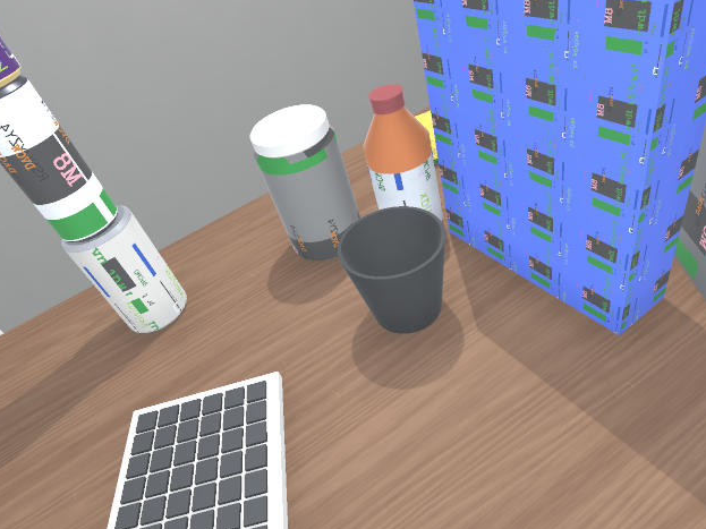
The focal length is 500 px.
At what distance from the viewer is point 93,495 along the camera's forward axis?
390mm

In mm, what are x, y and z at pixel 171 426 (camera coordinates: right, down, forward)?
(-145, 129, 398)

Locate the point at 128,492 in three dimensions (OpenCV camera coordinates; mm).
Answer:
(-164, 166, 365)

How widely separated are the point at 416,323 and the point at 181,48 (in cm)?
65.9

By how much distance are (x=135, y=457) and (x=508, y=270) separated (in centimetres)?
34.9

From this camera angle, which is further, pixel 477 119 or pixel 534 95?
pixel 477 119

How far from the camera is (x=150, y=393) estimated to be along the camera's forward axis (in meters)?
0.45

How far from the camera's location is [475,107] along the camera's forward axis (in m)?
0.37

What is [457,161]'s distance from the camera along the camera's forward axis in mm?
429

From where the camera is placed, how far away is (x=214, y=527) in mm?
333

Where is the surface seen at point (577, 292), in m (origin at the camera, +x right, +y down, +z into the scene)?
(0.176, 0.022, 0.391)

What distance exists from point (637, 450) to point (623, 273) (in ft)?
0.37

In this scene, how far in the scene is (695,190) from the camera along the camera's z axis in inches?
14.44

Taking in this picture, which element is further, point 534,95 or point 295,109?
point 295,109

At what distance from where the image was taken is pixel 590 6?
0.25 metres

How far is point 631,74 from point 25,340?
24.38 inches

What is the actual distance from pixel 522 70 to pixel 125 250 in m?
0.36

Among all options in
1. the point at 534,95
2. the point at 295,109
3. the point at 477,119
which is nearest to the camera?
the point at 534,95

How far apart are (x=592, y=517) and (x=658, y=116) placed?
0.23 m

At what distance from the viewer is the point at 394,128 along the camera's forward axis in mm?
428

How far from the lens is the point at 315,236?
497mm

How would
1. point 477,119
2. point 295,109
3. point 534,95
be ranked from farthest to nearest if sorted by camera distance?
point 295,109, point 477,119, point 534,95
